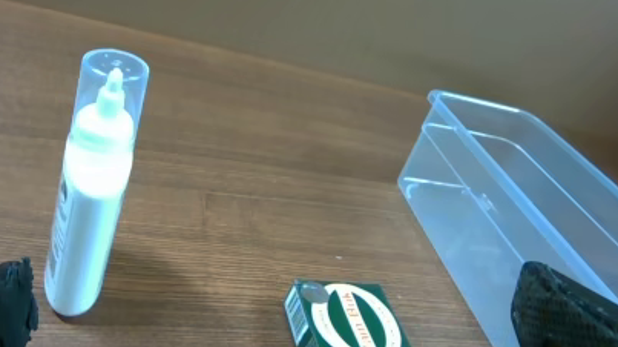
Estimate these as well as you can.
(1) What's the planar correction from the current tool axis to the green box at pixel (345,329)? (Unit: cm) Answer in a sentence.
Solution: Move 3.9cm right and 16.4cm down.
(2) Along the approach axis only, how far from the fingertips to the green box at pixel (345,329)? (Unit: cm) Answer in a sentence.
Solution: That'd be 12.8cm.
(3) how far do the fingers have to go forward to get to the bottle at pixel (97,168)
(Unit: cm) Tell me briefly.
Solution: Still 11.4cm.
(4) From the wrist camera view, is the bottle at pixel (97,168) on the gripper's left side? Reply YES or NO.
Solution: YES
